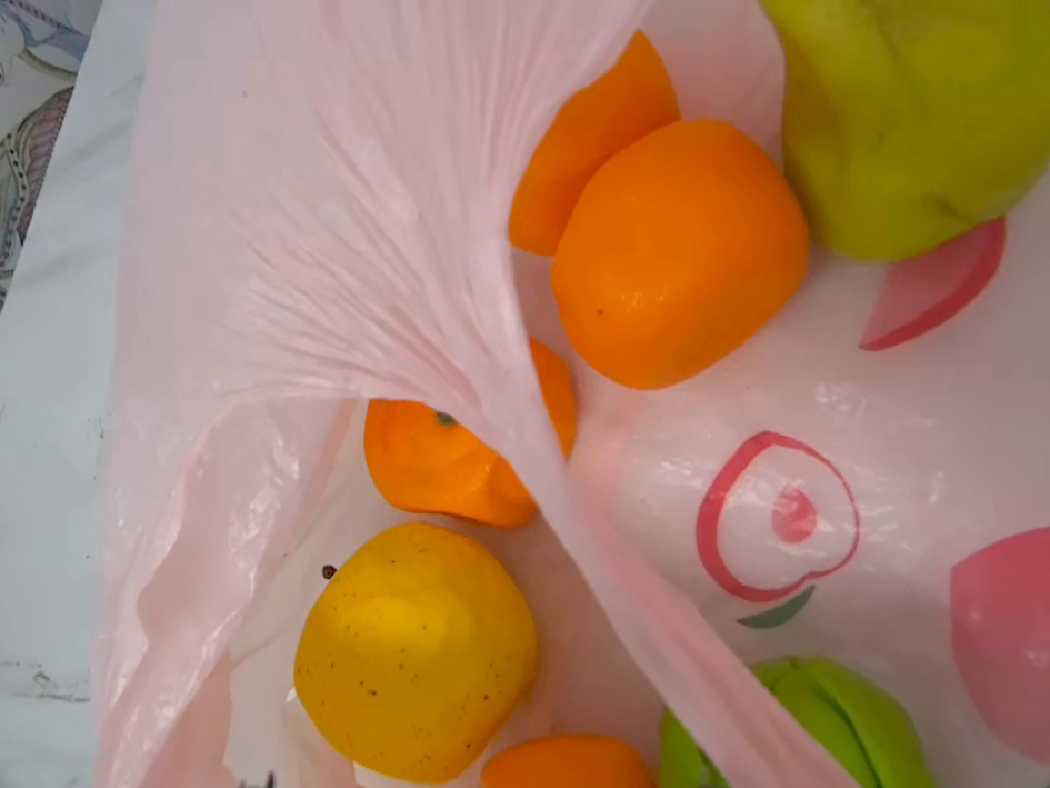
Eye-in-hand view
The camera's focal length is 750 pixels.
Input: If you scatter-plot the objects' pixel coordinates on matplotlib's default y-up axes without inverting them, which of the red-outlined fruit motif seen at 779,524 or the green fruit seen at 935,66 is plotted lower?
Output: The green fruit
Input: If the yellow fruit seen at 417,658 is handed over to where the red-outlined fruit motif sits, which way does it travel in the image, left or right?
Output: Right
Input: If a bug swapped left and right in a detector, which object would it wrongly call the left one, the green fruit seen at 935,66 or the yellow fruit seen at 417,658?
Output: The green fruit
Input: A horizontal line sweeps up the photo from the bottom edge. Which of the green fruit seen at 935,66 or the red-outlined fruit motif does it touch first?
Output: The red-outlined fruit motif
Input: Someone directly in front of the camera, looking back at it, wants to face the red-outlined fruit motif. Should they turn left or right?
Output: Left
